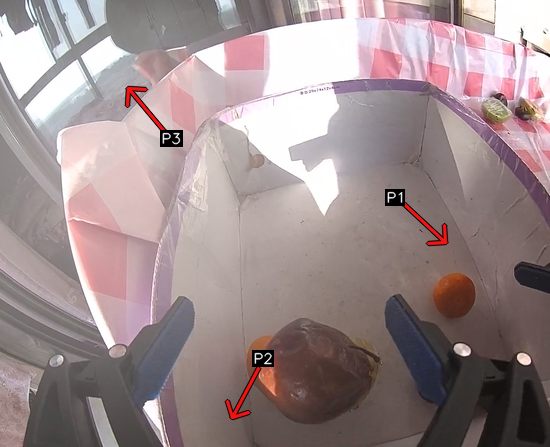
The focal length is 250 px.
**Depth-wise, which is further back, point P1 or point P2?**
Point P1.

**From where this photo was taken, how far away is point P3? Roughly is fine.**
145 cm.

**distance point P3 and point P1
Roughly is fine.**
207 cm.

